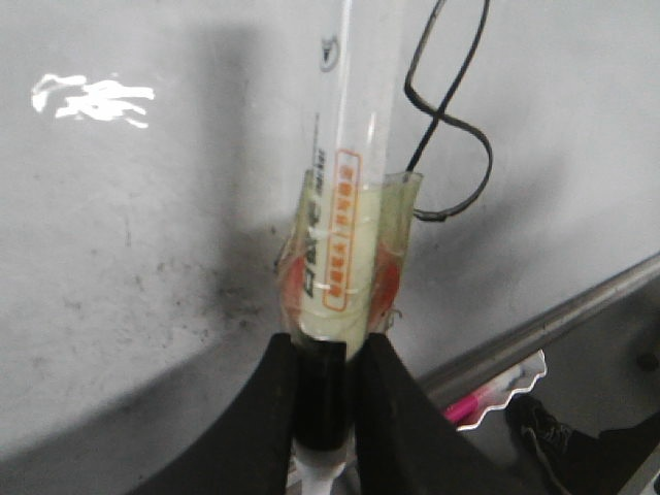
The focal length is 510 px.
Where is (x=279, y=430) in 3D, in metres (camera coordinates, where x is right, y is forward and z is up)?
(-0.007, 0.076, -0.030)

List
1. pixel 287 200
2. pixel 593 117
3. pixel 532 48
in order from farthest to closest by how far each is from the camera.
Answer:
pixel 593 117 > pixel 532 48 > pixel 287 200

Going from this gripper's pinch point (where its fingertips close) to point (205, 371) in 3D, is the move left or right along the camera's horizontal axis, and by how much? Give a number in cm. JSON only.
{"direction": "left", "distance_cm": 3.2}

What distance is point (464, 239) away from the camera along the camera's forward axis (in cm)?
20.5

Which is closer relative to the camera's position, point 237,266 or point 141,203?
point 141,203

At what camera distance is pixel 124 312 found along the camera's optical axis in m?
0.113

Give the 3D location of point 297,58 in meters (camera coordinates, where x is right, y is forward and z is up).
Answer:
(-0.008, 0.130, 0.043)

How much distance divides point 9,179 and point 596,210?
28.1 centimetres

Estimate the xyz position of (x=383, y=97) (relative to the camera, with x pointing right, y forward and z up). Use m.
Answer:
(0.010, 0.095, 0.024)

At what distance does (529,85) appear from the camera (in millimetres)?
205

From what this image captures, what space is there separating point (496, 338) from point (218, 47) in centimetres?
19.5

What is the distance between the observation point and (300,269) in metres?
0.107

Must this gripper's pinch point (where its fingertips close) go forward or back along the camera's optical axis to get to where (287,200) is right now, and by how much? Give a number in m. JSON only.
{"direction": "forward", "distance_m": 0.022}

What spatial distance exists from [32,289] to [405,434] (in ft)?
0.248

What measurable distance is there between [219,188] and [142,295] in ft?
0.099

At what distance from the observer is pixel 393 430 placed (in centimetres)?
7.7

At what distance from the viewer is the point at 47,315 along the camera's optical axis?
0.338 feet

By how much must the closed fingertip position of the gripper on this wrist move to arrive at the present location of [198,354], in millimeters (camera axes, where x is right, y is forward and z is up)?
(-33, 13, 1)

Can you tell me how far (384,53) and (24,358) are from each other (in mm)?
92

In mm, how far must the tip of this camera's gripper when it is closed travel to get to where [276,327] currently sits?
35

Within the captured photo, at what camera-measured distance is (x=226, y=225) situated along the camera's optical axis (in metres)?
0.126

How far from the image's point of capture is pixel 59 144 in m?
0.099

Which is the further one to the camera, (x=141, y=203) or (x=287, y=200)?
(x=287, y=200)

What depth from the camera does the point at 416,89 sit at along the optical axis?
16.4 cm

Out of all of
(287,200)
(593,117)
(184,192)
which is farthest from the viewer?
(593,117)

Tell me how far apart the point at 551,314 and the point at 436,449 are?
23.8 centimetres

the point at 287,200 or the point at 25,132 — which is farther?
the point at 287,200
